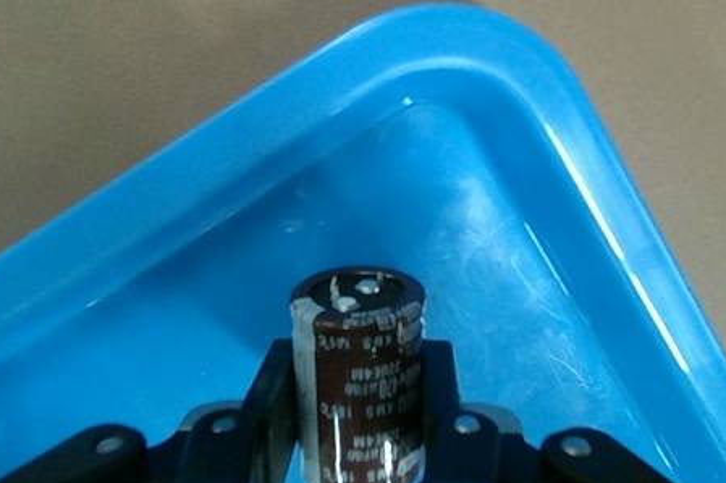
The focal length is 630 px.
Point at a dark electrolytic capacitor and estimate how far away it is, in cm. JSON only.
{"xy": [356, 315], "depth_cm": 12.8}
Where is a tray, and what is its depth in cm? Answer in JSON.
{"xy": [435, 147], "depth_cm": 16.5}
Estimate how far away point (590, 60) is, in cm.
16.7
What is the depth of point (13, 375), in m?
0.17
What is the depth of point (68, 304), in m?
0.16
